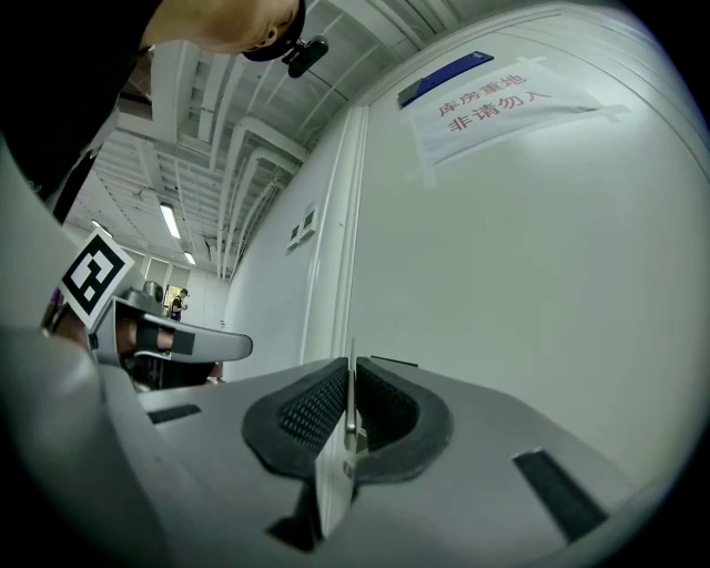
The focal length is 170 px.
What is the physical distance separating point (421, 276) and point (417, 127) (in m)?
0.320

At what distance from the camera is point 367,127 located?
44.2 cm

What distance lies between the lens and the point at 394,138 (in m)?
0.314

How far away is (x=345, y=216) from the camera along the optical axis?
35.2 centimetres

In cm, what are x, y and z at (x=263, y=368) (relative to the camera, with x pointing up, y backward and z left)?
(-32.9, -52.4, 32.9)

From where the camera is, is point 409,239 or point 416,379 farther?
point 409,239

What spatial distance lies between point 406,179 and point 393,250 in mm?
132

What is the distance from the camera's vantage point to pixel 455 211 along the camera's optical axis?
7.06 inches

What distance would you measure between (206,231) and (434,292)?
11.849 ft

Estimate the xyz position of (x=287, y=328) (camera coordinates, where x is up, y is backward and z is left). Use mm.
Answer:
(-139, -432, 181)

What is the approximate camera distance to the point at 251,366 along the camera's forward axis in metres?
0.663

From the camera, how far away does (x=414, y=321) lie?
187 mm

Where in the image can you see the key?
[351, 382]

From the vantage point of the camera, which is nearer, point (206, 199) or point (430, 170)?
point (430, 170)

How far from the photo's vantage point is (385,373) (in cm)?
8.6

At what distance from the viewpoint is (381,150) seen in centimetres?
33.9

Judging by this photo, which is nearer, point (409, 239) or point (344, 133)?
point (409, 239)

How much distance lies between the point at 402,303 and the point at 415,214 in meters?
0.128
